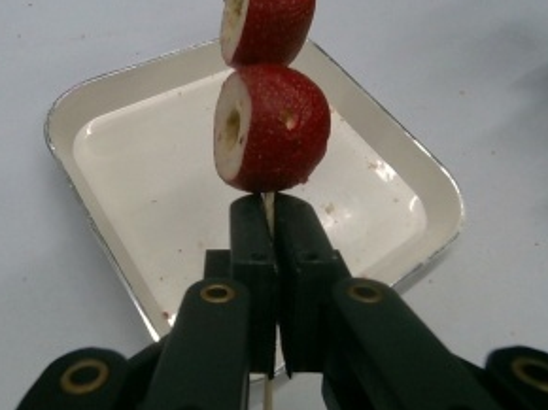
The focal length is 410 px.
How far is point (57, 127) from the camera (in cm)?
18.0
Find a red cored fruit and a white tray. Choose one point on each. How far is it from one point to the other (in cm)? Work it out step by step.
Red cored fruit: at (273, 112), depth: about 8.7 cm
White tray: at (129, 129), depth: about 20.0 cm
Gap in the image plane: about 5.9 cm
Depth gap = 20.0 - 8.7 = 11.3 cm
Total distance = sqrt(gap in the image plane^2 + depth gap^2) = sqrt(5.9^2 + 11.3^2) = 12.7 cm
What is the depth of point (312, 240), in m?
0.08
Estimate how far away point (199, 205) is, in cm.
18.2
